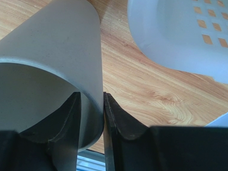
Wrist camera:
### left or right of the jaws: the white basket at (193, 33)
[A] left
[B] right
[B] right

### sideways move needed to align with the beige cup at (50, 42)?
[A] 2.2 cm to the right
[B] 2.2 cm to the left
[B] 2.2 cm to the left

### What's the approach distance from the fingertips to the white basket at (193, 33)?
0.7 cm

